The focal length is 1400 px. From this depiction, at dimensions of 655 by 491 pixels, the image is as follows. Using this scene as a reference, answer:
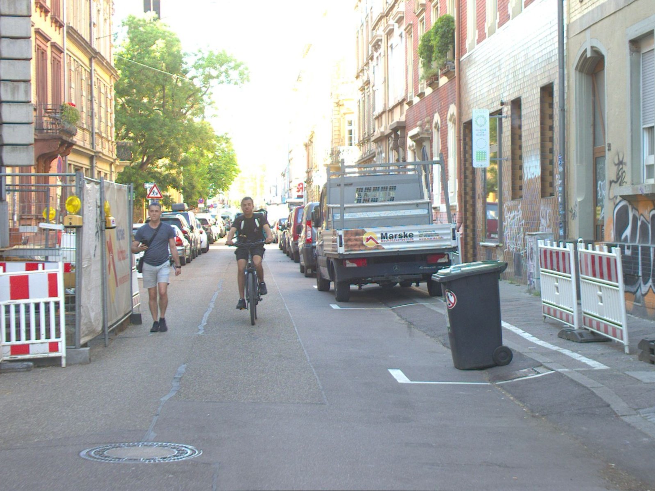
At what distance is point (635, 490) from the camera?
329 inches

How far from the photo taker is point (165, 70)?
7914 centimetres

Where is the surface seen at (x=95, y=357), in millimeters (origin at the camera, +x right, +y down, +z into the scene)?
(-2422, 1165, 14669)

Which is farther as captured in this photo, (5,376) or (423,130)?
(423,130)

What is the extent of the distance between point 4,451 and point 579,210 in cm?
1563

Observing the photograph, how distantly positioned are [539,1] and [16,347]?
612 inches

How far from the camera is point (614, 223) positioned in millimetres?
21282

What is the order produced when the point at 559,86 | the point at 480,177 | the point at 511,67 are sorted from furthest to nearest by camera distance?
the point at 480,177, the point at 511,67, the point at 559,86

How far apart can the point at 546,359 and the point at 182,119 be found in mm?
66146

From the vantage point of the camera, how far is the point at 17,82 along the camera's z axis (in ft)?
61.4

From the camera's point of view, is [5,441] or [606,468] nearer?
[606,468]

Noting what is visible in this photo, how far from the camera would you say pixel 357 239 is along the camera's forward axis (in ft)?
78.9

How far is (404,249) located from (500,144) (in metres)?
5.80

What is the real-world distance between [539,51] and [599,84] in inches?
166

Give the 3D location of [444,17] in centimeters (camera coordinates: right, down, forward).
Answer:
(340, -659, 4074)

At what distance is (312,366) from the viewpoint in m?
14.5

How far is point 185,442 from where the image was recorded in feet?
31.1

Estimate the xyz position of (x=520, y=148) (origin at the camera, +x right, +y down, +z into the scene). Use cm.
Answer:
(399, -200, 2905)

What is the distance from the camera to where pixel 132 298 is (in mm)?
18583

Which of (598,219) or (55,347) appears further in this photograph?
(598,219)

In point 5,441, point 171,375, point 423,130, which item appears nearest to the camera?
point 5,441

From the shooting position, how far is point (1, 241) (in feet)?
55.7

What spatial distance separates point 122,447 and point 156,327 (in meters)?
10.3
